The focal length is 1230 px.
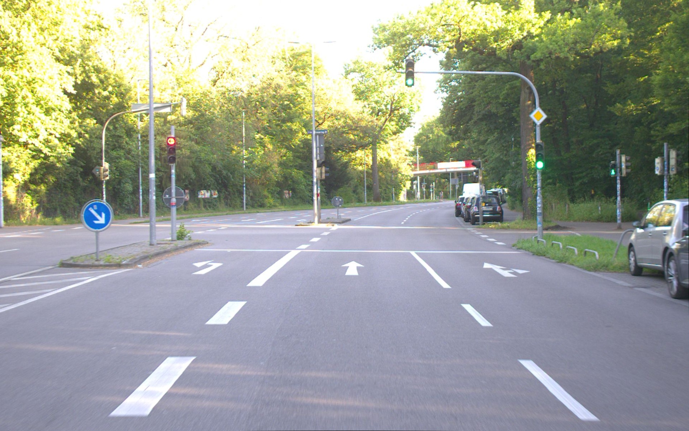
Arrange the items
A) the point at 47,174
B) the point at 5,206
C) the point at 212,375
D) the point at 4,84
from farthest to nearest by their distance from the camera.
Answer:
the point at 47,174, the point at 5,206, the point at 4,84, the point at 212,375

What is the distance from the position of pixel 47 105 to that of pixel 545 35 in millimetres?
22291

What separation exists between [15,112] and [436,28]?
20.3 m

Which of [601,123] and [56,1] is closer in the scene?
[56,1]

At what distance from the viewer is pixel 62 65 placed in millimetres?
54136

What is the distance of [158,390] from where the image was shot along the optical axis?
9637mm

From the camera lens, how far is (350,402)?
9191mm

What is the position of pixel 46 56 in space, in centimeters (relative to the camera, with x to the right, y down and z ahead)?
(-1279, -662, 5318)

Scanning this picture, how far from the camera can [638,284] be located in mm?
21564

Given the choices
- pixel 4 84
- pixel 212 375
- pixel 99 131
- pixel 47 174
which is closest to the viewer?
pixel 212 375

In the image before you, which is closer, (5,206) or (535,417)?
(535,417)

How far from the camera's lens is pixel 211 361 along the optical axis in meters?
11.4

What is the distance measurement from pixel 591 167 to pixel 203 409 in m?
62.2

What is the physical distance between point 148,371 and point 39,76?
46431 millimetres

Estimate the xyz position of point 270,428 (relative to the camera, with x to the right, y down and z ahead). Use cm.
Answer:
(-47, 142, 808)

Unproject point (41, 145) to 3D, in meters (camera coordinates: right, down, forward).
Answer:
(-14.60, -3.16, 59.68)

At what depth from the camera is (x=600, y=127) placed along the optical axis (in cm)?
7008

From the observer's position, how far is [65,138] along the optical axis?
59.8m

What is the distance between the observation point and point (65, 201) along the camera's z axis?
63.3 m

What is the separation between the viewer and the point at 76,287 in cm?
1968

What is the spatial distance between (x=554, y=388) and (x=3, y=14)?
4602cm

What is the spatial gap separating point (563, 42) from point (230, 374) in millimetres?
41395

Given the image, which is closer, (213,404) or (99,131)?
(213,404)
